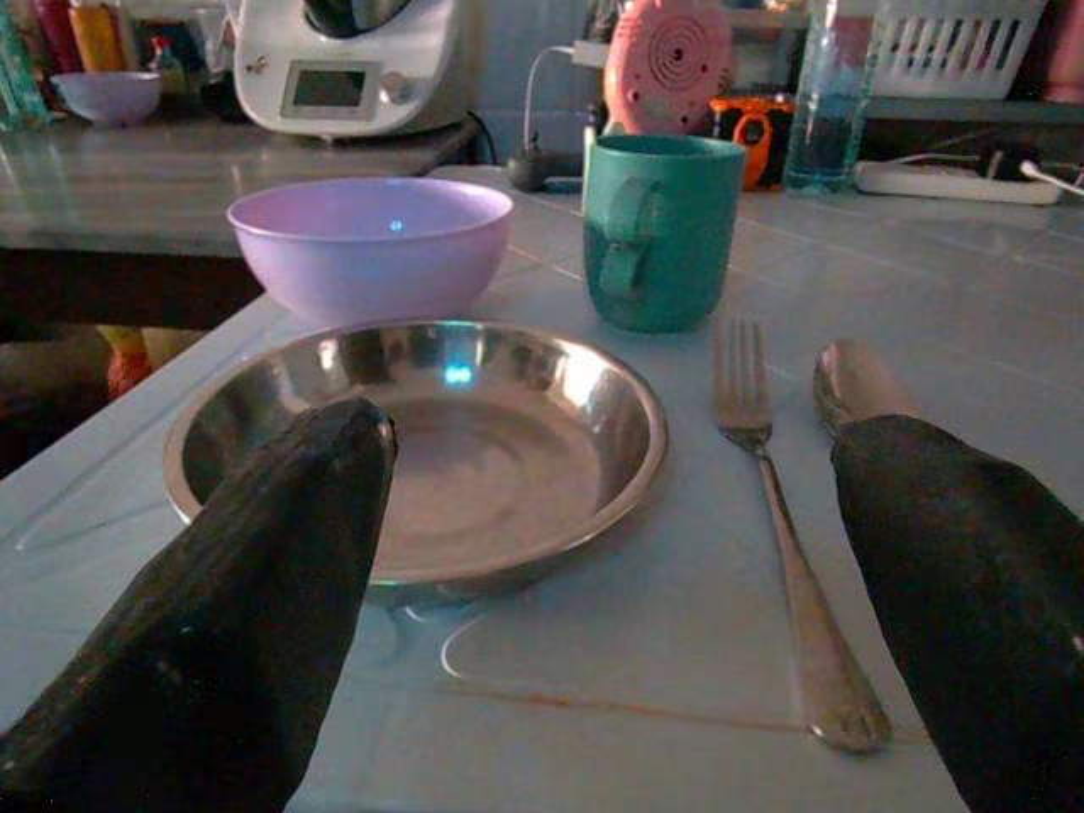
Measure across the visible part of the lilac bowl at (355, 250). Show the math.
Real size ≈ 12.5 cm
Endpoints: (246, 260), (509, 236)
Size in pixels = √((509 − 246)² + (260 − 236)²) = 264 px
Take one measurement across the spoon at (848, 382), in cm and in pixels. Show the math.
Real size ≈ 3.5 cm
Endpoints: (815, 388), (894, 375)
Size in pixels = √((894 − 815)² + (388 − 375)²) = 80 px
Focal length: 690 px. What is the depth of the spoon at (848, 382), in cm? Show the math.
Distance from the camera = focal length × real size / size in pixels = 690 × 3.5 / 80 = 30.2 cm
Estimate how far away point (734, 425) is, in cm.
27.7
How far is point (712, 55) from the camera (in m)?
0.706
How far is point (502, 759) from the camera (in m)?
0.156
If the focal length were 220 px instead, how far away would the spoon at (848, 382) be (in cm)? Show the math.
Distance from the camera = focal length × real size / size in pixels = 220 × 3.5 / 80 = 9.6 cm
